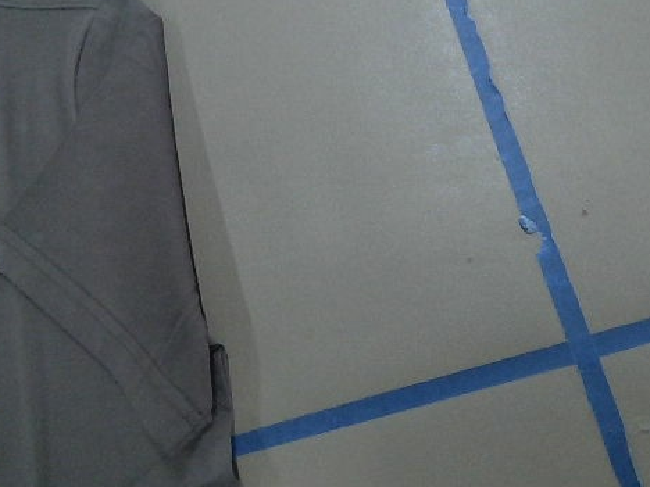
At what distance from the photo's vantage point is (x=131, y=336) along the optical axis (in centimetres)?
32.0

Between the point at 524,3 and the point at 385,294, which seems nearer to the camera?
the point at 385,294

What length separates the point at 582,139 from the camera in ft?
0.976

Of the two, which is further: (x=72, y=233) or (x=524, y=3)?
(x=72, y=233)

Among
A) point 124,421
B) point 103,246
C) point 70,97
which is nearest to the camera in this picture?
point 124,421

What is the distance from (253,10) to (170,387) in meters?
0.210

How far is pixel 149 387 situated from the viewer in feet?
1.015

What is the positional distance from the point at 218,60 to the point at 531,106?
170 mm

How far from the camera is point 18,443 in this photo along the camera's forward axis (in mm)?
322

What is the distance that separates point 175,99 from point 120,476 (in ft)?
0.651

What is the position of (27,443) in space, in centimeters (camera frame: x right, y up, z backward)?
(-14.8, -9.9, -32.1)

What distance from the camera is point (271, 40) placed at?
0.354m

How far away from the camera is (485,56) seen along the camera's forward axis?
12.62 inches

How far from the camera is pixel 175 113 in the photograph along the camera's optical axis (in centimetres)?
35.7

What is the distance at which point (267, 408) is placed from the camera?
30.0 centimetres

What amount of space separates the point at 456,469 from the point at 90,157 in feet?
0.814

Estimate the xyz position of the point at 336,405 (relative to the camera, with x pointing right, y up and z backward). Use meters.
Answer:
(0.005, -0.074, -0.293)

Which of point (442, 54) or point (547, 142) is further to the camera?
point (442, 54)

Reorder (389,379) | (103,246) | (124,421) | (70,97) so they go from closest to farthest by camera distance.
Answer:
1. (389,379)
2. (124,421)
3. (103,246)
4. (70,97)

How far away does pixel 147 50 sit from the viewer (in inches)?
14.37

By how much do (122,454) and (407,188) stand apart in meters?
0.187

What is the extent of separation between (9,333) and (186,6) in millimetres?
207

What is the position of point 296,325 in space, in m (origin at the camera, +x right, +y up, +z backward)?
(-0.014, -0.039, -0.307)
